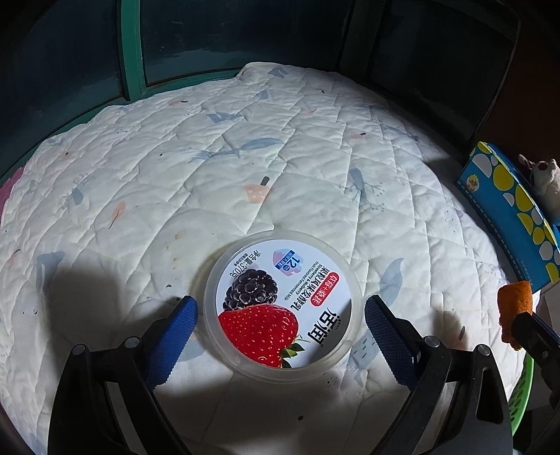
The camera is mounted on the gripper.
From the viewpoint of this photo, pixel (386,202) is 18.9 centimetres away.
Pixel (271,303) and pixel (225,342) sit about 3.1 centimetres from each other.
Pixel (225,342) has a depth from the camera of 9.4 centimetres.
